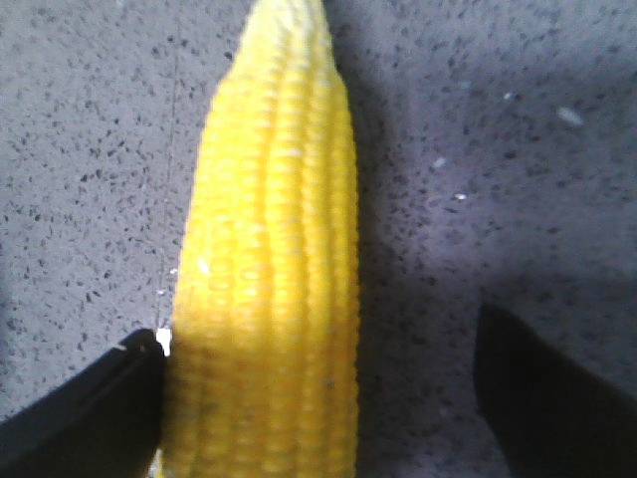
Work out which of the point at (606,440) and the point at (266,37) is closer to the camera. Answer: The point at (606,440)
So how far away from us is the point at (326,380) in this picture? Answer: 11.5 cm
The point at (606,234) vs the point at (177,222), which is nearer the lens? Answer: The point at (606,234)
